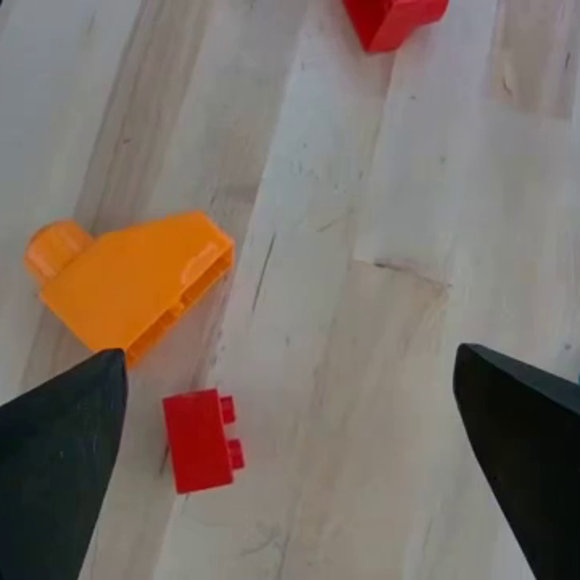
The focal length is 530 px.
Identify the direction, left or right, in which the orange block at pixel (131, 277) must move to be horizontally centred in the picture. Right.
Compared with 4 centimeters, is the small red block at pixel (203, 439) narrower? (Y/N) Y.
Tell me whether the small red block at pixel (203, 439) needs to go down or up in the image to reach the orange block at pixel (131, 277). Up.
